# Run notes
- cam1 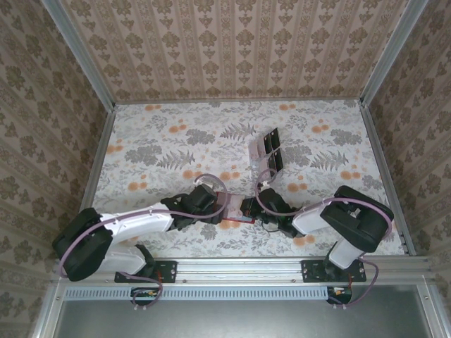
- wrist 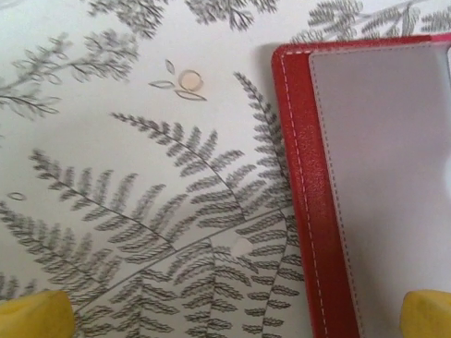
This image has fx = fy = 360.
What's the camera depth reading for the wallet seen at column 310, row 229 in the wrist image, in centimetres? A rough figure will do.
About 11 cm.
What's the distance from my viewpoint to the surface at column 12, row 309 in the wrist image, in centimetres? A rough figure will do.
The surface at column 12, row 309 in the wrist image sits about 8 cm away.
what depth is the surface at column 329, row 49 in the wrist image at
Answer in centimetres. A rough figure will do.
Somewhere near 12 cm.
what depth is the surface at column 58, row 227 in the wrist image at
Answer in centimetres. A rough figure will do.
I'd estimate 12 cm.
